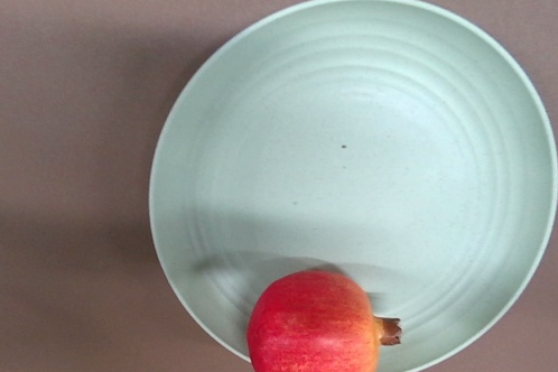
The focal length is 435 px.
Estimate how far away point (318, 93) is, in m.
0.232
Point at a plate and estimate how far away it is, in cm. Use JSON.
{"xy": [374, 147], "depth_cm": 24.3}
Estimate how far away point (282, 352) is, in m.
0.228
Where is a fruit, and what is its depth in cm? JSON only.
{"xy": [312, 335], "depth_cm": 22.6}
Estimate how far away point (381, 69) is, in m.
0.225
